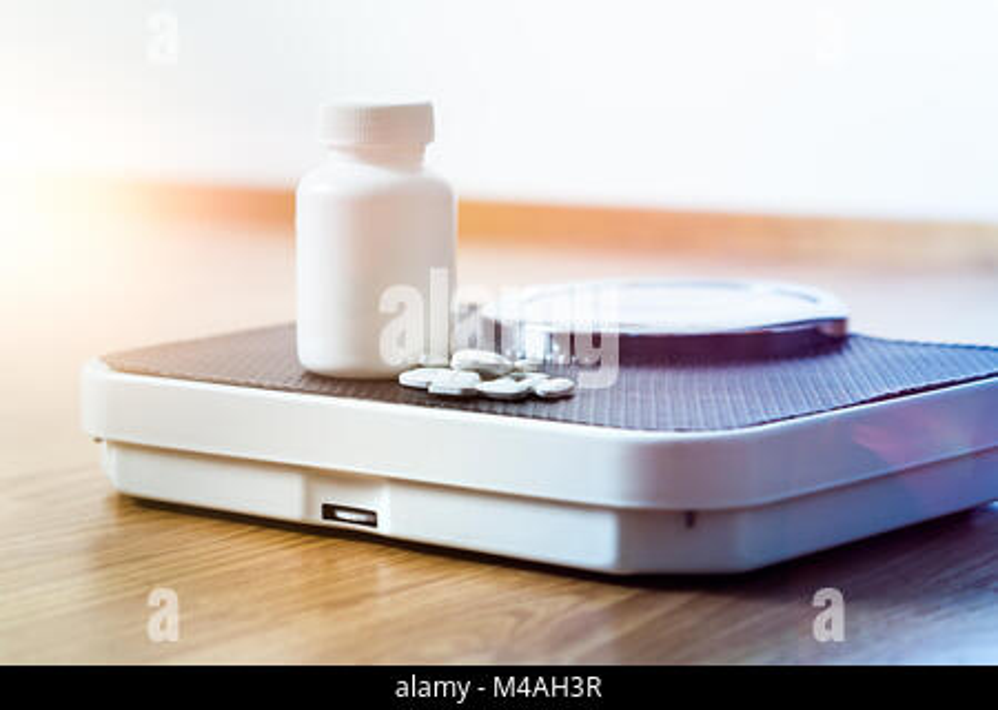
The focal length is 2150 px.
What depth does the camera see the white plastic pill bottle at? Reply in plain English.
The distance between the lens and the white plastic pill bottle is 731 mm.

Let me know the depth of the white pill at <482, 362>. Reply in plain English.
The white pill at <482, 362> lies at roughly 730 mm from the camera.

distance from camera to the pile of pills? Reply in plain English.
In this image, the depth of the pile of pills is roughly 729 mm.

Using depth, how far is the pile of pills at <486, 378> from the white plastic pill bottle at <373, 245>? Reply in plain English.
Going straight from the pile of pills at <486, 378> to the white plastic pill bottle at <373, 245> covers 59 mm.

